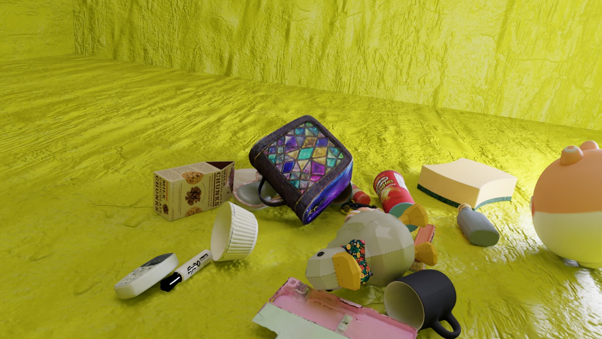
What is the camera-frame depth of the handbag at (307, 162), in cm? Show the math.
Edges: (263, 203), (332, 134)
Physical size across the view ≈ 23.2 cm
Apparent size = √((332 − 263)² + (203 − 134)²) = 98 px
Focal length ≈ 430 px
Depth = focal length × physical size ÷ apparent size = 430 × 23.2 ÷ 98 = 101.8 cm
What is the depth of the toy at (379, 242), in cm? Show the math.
Edges: (305, 272), (437, 254)
Physical size across the view ≈ 24.0 cm
Apparent size = √((437 − 305)² + (272 − 254)²) = 133 px
Depth = focal length × physical size ÷ apparent size = 430 × 24.0 ÷ 133 = 77.6 cm
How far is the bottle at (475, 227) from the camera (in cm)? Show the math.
Edges: (458, 206), (493, 245)
Physical size across the view ≈ 13.1 cm
Apparent size = √((493 − 458)² + (245 − 206)²) = 52 px
Depth = focal length × physical size ÷ apparent size = 430 × 13.1 ÷ 52 = 108.3 cm
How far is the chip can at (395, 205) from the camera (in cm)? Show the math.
Edges: (382, 171), (412, 231)
Physical size across the view ≈ 17.3 cm
Apparent size = √((412 − 382)² + (231 − 171)²) = 67 px
Depth = focal length × physical size ÷ apparent size = 430 × 17.3 ÷ 67 = 111.0 cm
